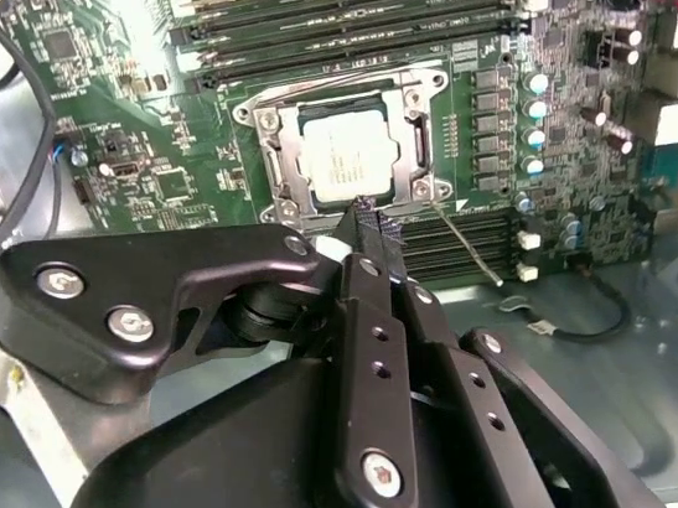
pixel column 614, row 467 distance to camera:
4 in.
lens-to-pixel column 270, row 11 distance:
8 in.
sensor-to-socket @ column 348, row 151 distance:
9 in.
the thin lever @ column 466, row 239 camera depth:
11 in.
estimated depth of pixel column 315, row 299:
4 in.
